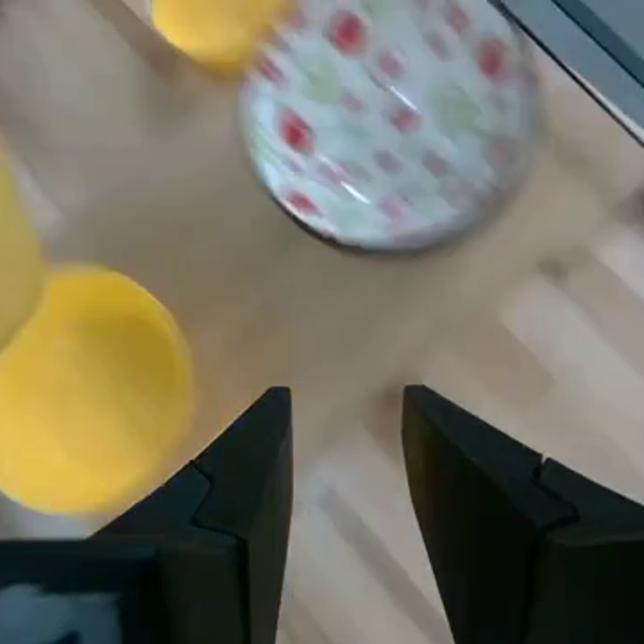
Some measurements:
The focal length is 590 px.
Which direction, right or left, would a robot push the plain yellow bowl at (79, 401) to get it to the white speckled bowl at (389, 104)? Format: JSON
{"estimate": "right"}
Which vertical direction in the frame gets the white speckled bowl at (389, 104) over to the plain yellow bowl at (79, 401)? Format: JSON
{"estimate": "down"}
